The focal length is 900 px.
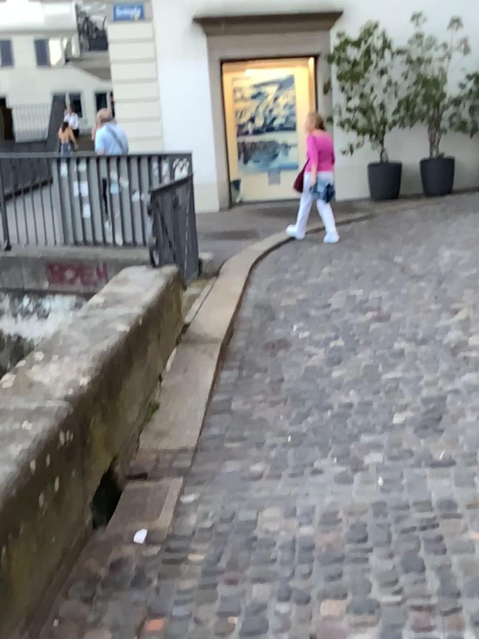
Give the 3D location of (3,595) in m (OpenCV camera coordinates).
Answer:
(-0.69, 0.81, 2.63)

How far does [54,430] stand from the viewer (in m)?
3.30

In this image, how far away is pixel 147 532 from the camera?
3715mm

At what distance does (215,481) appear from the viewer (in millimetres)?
4189

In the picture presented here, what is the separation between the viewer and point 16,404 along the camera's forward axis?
3.52 m

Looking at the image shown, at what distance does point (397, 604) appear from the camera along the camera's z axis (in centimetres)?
291

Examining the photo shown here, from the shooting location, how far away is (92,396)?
157 inches

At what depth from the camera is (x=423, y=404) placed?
16.1 ft

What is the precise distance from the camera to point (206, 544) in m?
3.54

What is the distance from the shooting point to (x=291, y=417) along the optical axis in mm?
4956
